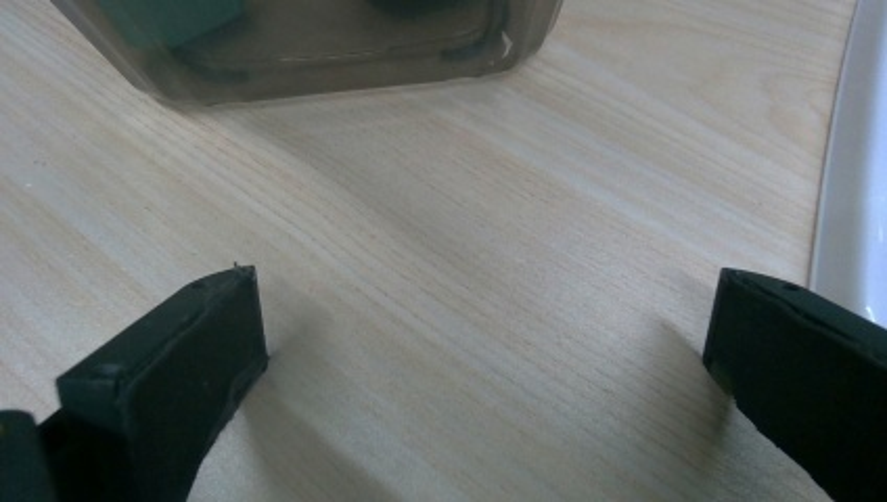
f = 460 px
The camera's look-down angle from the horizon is 64°.
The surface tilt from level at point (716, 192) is 0°.
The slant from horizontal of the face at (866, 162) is 31°.
